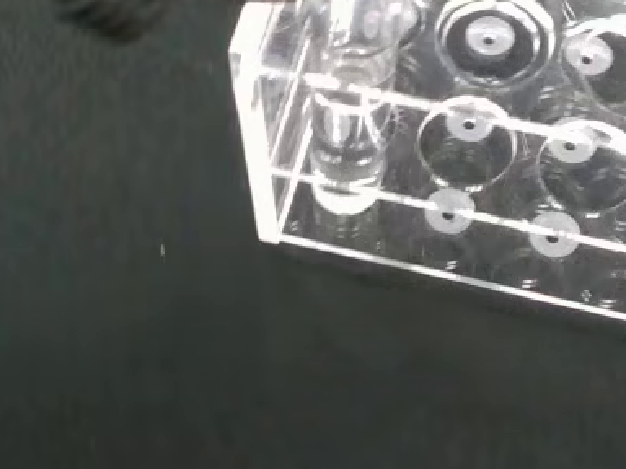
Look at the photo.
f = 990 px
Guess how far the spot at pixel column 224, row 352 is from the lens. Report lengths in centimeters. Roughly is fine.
22 centimeters
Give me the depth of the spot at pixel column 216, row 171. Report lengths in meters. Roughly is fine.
0.24 meters
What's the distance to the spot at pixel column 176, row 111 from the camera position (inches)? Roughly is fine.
10 inches
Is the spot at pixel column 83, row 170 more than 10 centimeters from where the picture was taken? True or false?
True
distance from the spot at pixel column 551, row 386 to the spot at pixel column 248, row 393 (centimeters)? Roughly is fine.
7 centimeters
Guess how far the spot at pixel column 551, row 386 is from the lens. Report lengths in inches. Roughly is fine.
9 inches
